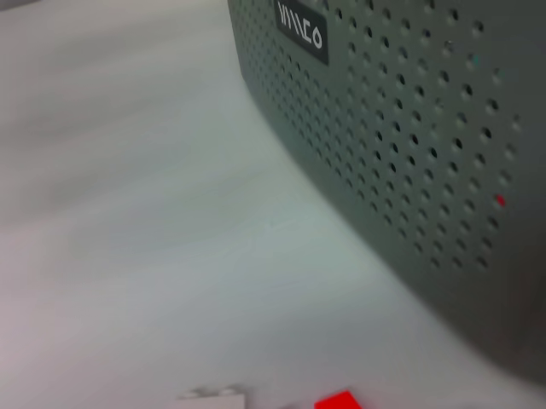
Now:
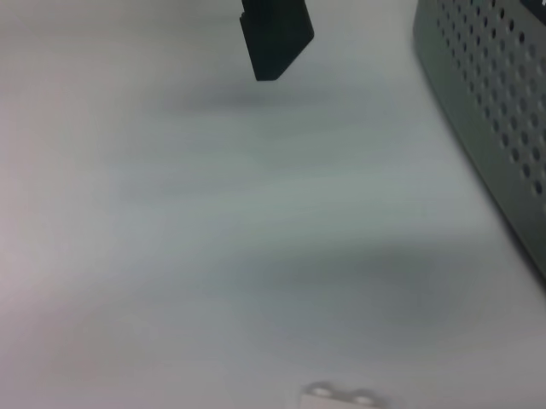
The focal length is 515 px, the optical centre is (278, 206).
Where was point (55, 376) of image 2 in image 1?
out of view
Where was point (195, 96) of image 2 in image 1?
[57, 177]
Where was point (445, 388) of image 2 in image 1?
[301, 359]
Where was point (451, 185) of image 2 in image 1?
[292, 191]
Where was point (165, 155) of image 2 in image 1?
[33, 235]
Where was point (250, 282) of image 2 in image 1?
[122, 323]
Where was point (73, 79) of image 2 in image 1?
out of view
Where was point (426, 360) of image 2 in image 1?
[283, 342]
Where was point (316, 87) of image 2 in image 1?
[167, 141]
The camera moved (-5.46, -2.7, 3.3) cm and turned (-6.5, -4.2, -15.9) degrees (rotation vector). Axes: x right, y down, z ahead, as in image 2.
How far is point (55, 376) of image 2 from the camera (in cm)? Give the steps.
Same point in image 1: out of view, so can't triangulate
Depth ≈ 20.5 cm
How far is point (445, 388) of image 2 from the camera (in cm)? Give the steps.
Same point in image 1: (301, 359)
Lens distortion: small
Corrected for the turn = (301, 359) rotated by (6.5, 4.2, 15.9) degrees = (303, 304)
Shift in x = 303 − 445 = -142 px
Pixels from centre = 303 − 278 = 25 px
Depth = (focal length × move right − pixels from centre × move ahead) / shift = (515 × (-5.46) − 25 × 3.3) / (-142) = (-2811.9 − 82.5) / (-142) = -2894.4 / (-142) = 20.4 cm
